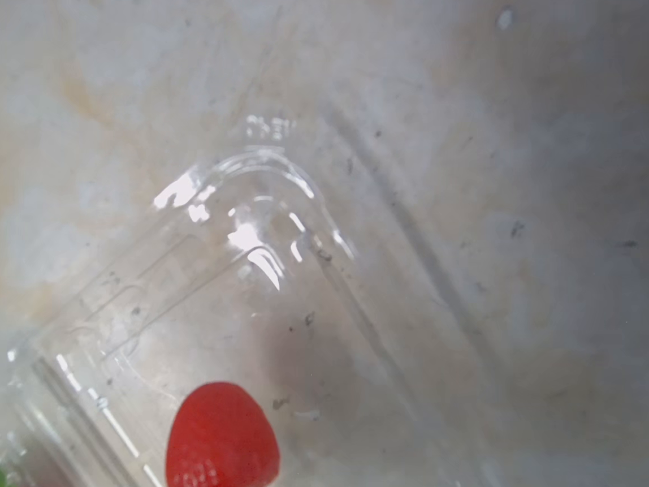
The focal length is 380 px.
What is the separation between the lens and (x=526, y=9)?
10.4 centimetres

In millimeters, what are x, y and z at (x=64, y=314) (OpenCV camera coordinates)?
(-77, 19, 98)

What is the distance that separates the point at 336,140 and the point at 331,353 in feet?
0.17

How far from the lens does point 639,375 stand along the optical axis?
0.12 m

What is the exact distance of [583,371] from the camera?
0.12 m

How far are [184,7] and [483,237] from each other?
0.302 ft

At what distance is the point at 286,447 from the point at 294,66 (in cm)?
9.7

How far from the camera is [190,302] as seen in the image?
102mm

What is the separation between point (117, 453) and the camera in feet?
0.34

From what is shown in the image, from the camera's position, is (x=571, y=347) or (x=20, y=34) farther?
(x=571, y=347)

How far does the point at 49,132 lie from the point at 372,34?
8.7 centimetres

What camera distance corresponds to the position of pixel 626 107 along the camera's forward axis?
0.11 metres

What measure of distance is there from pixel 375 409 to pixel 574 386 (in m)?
0.05

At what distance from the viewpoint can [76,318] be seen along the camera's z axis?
0.323 ft

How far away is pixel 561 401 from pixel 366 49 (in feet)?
0.33

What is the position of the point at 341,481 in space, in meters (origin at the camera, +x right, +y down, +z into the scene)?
(0.004, 0.066, 0.112)

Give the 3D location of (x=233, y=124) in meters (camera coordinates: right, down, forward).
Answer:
(-0.024, -0.028, 0.099)

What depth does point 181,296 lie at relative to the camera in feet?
0.33

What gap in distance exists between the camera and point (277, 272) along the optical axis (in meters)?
0.10
